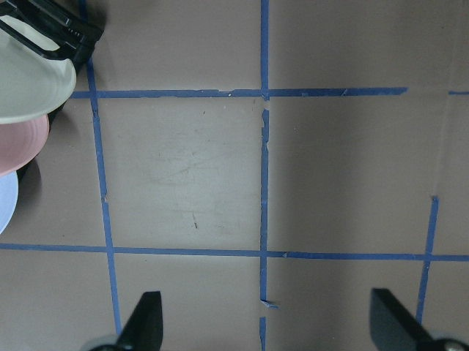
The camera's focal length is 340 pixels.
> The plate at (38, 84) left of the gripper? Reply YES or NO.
YES
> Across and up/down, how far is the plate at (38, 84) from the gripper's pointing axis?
It's 10.5 inches to the left and 5.8 inches up.
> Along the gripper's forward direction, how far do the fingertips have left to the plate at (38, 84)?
Something like 11.3 inches.
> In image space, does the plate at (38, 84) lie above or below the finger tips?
The plate at (38, 84) appears above the finger tips in the image.
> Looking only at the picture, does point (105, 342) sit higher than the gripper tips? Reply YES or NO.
NO.
